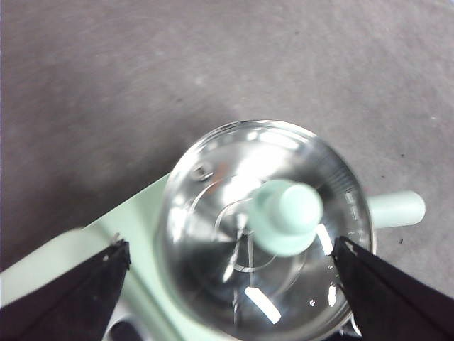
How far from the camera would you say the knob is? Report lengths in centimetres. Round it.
I'd estimate 19 cm.

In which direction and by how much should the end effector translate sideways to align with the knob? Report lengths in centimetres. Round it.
It's 3 cm right.

